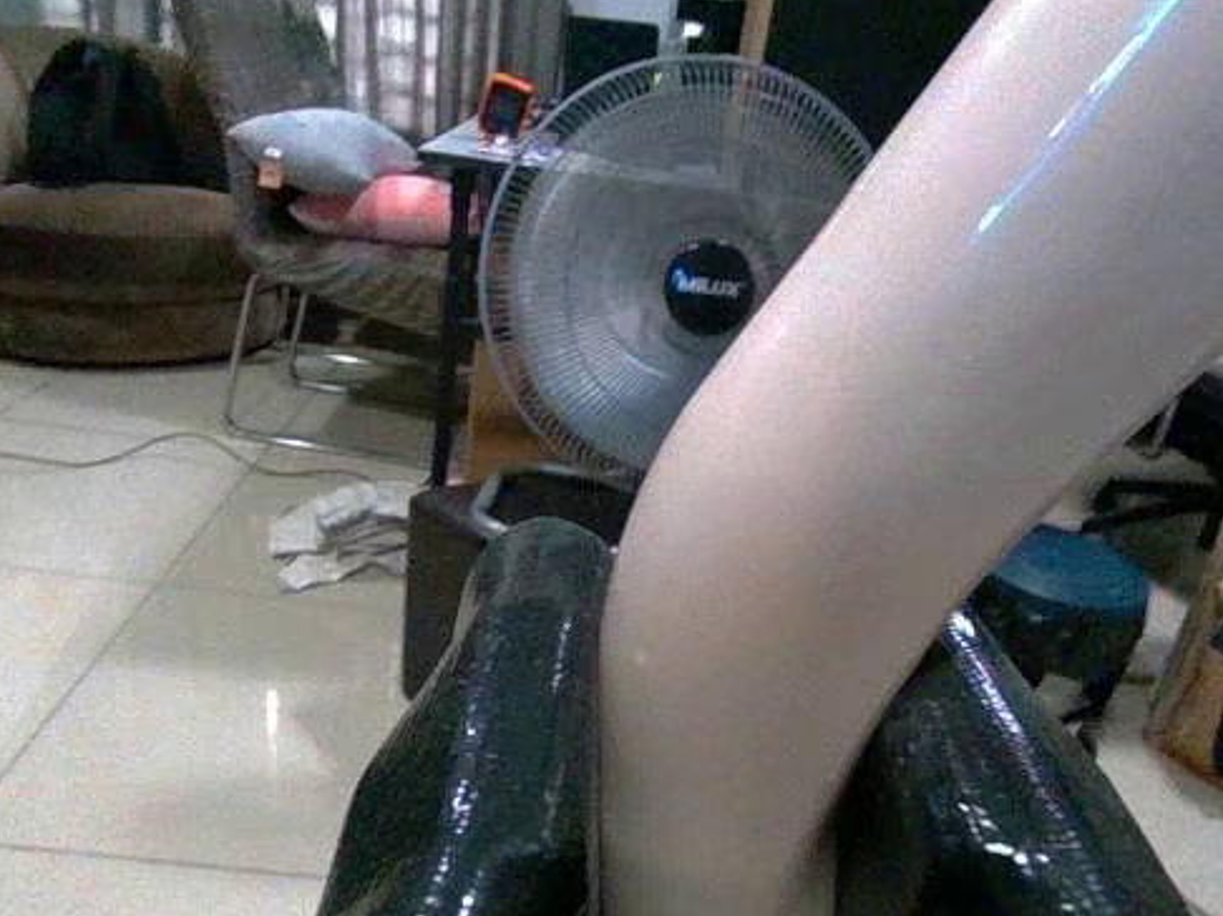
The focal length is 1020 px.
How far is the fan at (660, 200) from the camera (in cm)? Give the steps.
Real size: about 39.7 cm
Edges: (516, 399), (757, 67)
Size in the image = sqrt((757 - 516)^2 + (399 - 67)^2) = 410 px
Distance = focal length * real size / size in the image = 1020 * 39.7 / 410 = 98.8 cm
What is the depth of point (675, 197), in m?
0.989
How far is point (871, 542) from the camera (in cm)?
6.2
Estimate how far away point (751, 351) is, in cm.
7.0
